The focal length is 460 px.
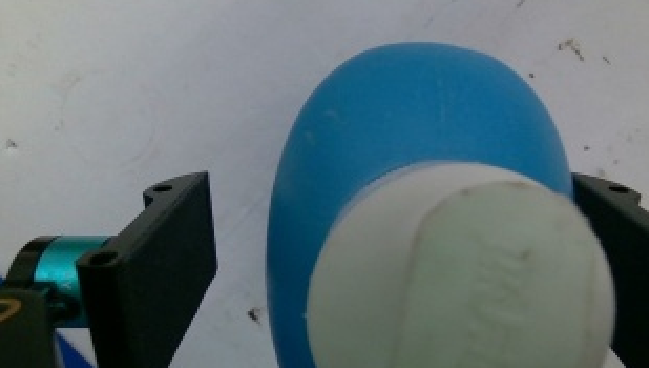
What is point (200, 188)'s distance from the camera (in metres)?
0.113

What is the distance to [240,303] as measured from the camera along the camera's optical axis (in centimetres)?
24.3

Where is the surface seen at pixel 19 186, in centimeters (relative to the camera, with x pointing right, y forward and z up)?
(-16.0, 24.4, -0.1)

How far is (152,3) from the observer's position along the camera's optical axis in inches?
9.08

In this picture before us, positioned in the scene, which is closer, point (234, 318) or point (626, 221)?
point (626, 221)

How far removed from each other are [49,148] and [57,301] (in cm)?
19.4

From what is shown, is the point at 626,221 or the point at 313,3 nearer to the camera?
the point at 626,221

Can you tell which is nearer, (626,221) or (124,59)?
(626,221)

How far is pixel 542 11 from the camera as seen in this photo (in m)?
0.219

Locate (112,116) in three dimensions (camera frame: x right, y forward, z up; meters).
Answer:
(-0.108, 0.238, 0.034)

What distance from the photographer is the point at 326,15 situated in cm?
22.6

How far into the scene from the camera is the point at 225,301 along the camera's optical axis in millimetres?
243

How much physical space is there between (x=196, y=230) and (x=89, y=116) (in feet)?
0.547

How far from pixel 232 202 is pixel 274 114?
50mm

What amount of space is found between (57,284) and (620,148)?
0.803 feet

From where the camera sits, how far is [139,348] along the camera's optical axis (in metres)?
0.076

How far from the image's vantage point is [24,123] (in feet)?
0.790
